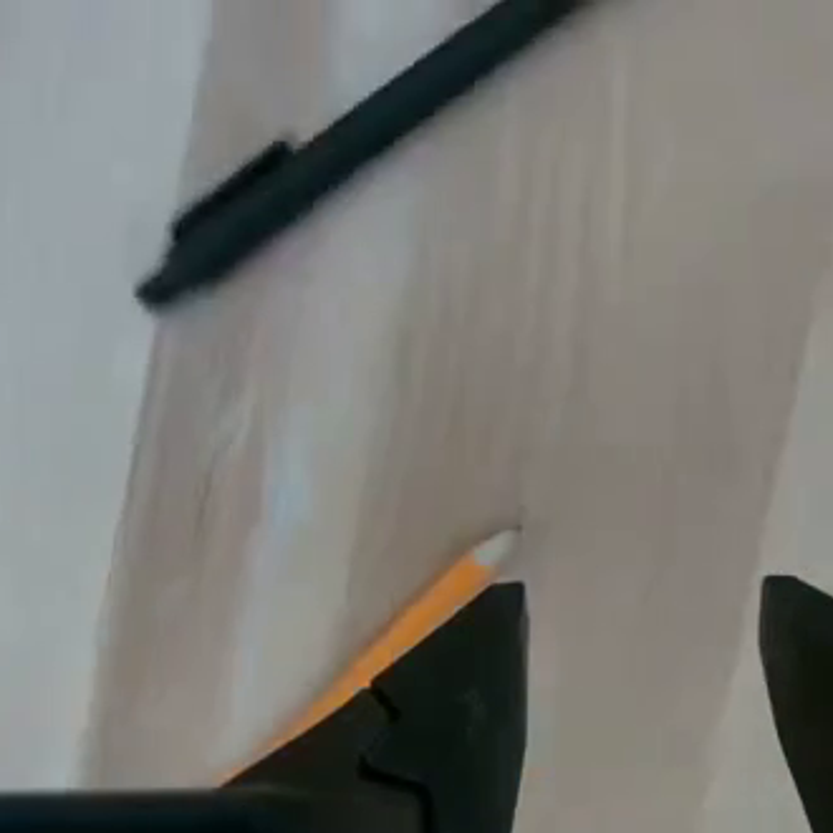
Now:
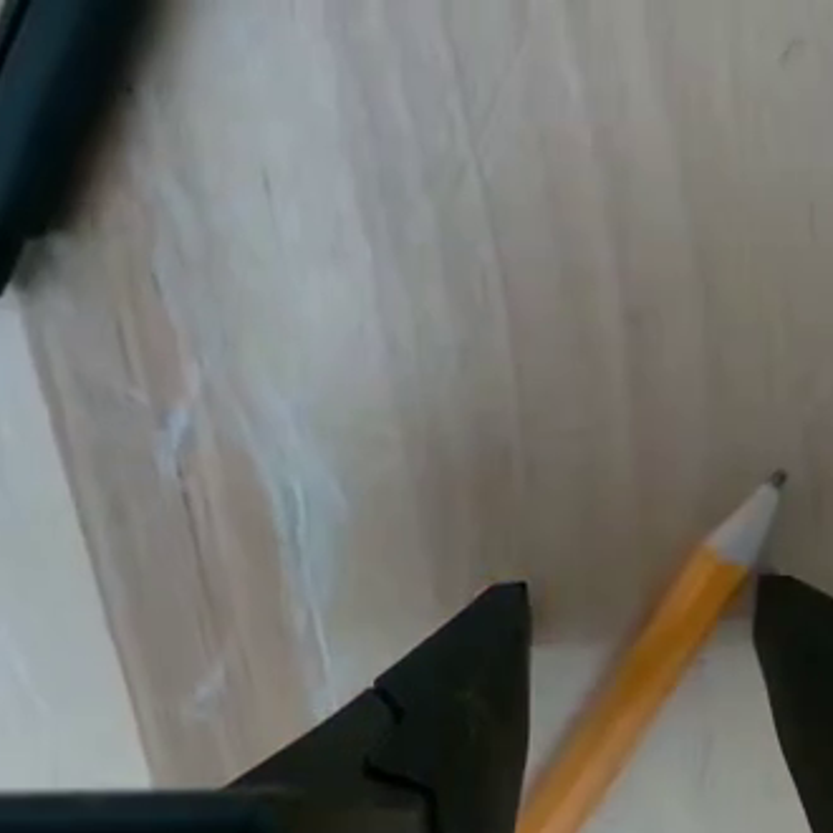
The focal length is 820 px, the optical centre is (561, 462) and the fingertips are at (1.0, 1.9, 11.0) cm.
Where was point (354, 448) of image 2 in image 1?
[329, 475]
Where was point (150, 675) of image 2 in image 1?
[133, 574]
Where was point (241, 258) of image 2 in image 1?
[312, 331]
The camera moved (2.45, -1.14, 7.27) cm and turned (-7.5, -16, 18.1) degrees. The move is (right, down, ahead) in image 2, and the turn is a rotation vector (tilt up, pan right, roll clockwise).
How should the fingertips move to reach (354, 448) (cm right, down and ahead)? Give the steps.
In image 1: (329, 475)
Lens distortion: small
Corrected for the turn = (329, 475) rotated by (7.5, 16, -18.1) degrees = (559, 404)
Disparity in x = 559 − 354 = 205 px
Pixels from centre = 559 − 561 = -2 px
Depth = (focal length × move right − pixels from centre × move ahead) / disparity = (820 × 2.45 − (-2) × 7.27) / 205 = (2009 − (-14.54)) / 205 = 2023.54 / 205 = 9.9 cm
Right of the camera = (x − centre x) × depth / focal length = (354 − 561) × 9.9 / 820 = -2.5 cm
Down from the camera = (y − centre y) × depth / focal length = (448 − 462) × 9.9 / 820 = -0.2 cm
Offset = (right, down, depth) − fingertips = (-2.5, -0.2, 9.9) − (1.0, 1.9, 11.0) = (-3.5, -2.1, -1.1) cm
Would closing now pinch that exact spot? no
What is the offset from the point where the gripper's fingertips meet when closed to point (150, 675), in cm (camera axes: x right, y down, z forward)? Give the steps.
In image 1: (133, 574)
Lens distortion: small
Corrected for the turn = (133, 574) rotated by (7.5, 16, -18.1) degrees = (427, 542)
Disparity in x = 427 − 150 = 277 px
Pixels from centre = 427 − 561 = -134 px
Depth = (focal length × move right − pixels from centre × move ahead) / disparity = (820 × 2.45 − (-134) × 7.27) / 277 = (2009 − (-974.18)) / 277 = 2983.18 / 277 = 10.8 cm
Right of the camera = (x − centre x) × depth / focal length = (150 − 561) × 10.8 / 820 = -5.4 cm
Down from the camera = (y − centre y) × depth / focal length = (675 − 462) × 10.8 / 820 = 2.8 cm
Offset = (right, down, depth) − fingertips = (-5.4, 2.8, 10.8) − (1.0, 1.9, 11.0) = (-6.4, 0.9, -0.2) cm
Would closing now pinch that exact spot? no
